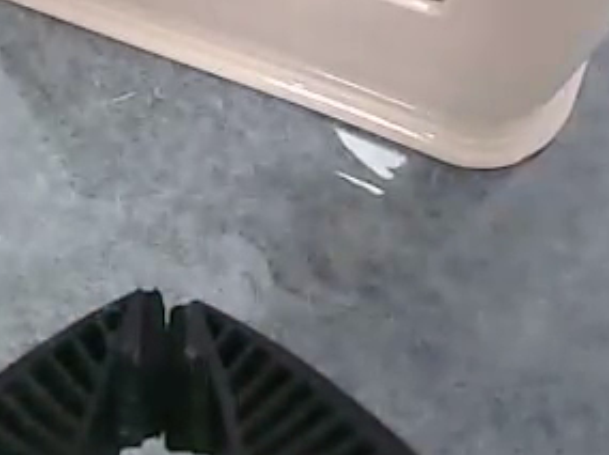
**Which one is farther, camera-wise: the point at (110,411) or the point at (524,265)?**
The point at (524,265) is deeper.

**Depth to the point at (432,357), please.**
18.8 centimeters or so.

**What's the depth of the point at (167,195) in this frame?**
I'd say 19.6 centimeters.

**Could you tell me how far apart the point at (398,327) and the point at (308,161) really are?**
My estimate is 3.8 centimeters.

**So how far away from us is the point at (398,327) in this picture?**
Around 18.9 centimeters.

